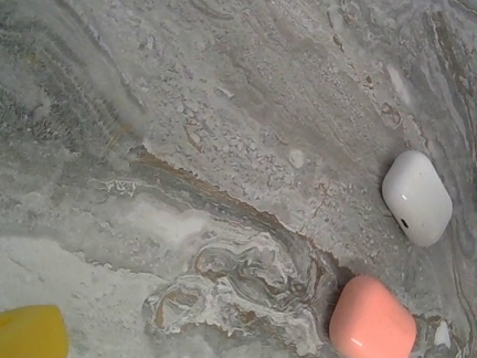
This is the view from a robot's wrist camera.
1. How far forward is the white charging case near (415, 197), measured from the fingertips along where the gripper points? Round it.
7 in forward.
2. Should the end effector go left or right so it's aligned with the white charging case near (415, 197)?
It's right for the white charging case near (415, 197).
